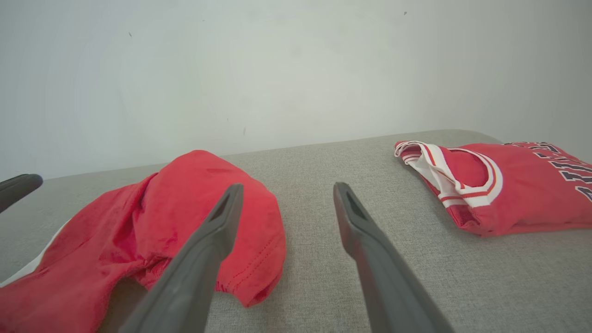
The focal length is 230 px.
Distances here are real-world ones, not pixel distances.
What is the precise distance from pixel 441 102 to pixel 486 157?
1.184ft

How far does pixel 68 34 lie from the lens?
1.530 ft

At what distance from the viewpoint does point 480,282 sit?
0.173 meters

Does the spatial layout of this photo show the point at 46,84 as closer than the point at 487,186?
No

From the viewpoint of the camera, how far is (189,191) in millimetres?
191

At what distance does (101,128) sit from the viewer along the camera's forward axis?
1.868 feet

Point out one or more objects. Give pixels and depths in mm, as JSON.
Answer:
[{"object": "garment", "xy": [139, 231], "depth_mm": 182}, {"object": "jersey", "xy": [499, 184], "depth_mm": 209}]

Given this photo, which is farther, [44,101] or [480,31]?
[44,101]

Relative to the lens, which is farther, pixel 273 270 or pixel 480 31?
pixel 480 31

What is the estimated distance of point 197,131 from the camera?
1.888 ft

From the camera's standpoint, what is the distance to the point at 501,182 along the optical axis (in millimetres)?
212

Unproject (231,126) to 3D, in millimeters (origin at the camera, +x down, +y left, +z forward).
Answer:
(-147, 163, 570)

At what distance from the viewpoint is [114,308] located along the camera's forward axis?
0.598ft

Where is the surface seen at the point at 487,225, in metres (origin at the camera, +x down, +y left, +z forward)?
(0.033, -0.156, 0.182)

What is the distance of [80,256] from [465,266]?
1.171ft

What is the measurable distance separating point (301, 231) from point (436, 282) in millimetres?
123

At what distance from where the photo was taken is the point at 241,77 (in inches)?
20.33

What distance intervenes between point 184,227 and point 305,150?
27.9 cm
